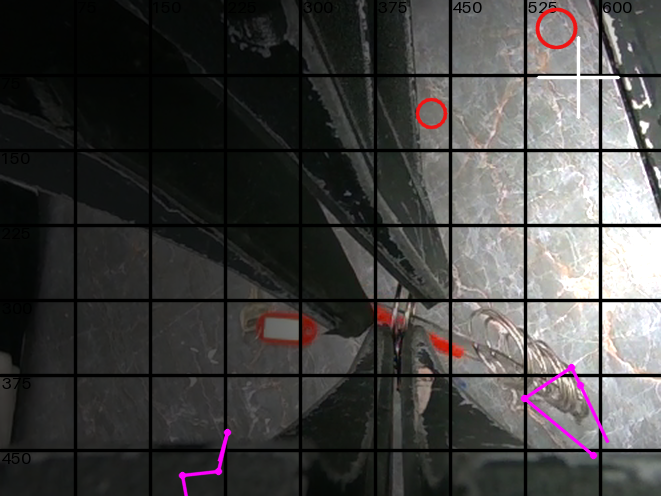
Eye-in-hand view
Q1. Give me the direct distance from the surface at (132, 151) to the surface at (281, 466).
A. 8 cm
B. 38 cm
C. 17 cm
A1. A.

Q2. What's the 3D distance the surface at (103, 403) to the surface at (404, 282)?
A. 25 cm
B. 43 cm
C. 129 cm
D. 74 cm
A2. B.

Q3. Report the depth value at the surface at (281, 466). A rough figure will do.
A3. 3 cm

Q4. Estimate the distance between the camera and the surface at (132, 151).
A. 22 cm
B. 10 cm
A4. B.

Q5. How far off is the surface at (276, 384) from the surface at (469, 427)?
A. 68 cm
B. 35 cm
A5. B.

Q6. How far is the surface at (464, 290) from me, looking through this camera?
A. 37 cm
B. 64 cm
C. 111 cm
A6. A.

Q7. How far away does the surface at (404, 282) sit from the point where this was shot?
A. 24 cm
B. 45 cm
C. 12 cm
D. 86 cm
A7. C.

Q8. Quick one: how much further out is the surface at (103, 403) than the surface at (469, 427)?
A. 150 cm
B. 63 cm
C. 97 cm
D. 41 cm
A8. D.

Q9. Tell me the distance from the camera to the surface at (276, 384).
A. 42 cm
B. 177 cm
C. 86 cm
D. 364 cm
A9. A.

